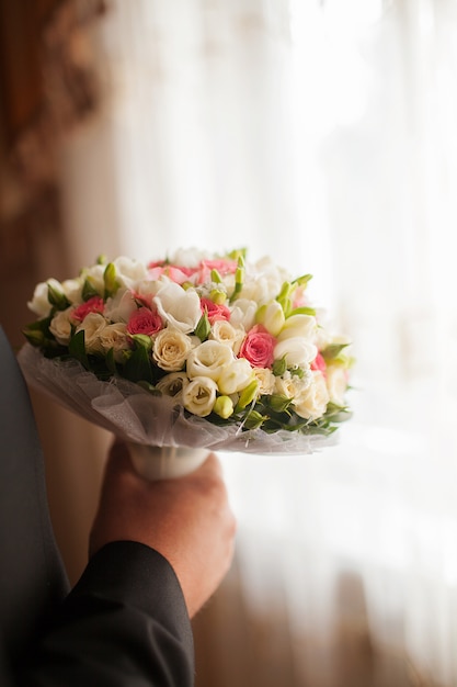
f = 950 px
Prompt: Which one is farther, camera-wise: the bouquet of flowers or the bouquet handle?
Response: The bouquet handle.

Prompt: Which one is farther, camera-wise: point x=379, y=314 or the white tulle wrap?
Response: Point x=379, y=314.

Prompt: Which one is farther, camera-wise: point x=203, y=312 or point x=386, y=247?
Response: Point x=386, y=247.

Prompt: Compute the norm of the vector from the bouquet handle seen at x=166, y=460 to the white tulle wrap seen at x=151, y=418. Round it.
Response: 4 inches.

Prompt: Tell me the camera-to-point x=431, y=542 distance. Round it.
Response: 33 inches.

